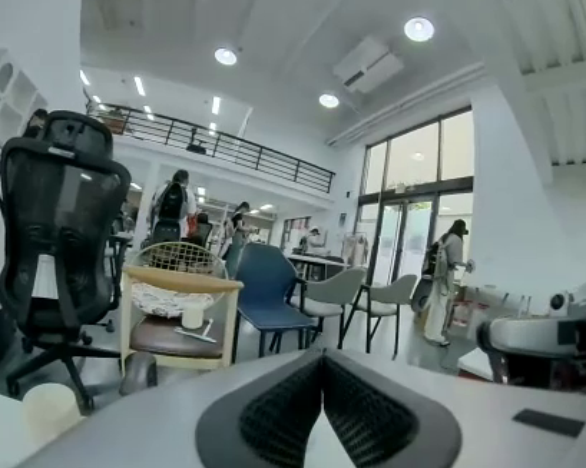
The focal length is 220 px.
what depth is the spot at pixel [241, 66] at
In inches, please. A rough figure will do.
It's 199in away.
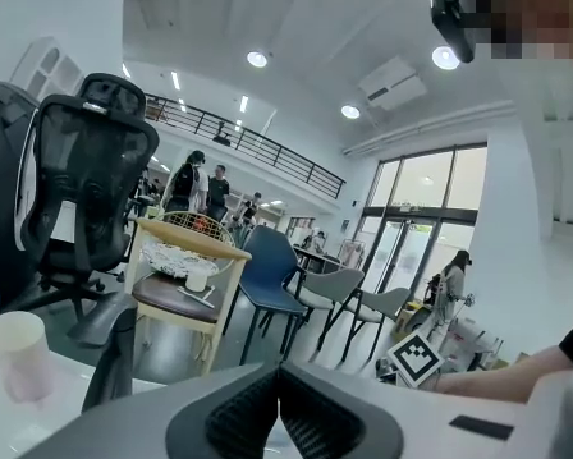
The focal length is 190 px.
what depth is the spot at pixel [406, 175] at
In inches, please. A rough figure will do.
It's 196in away.
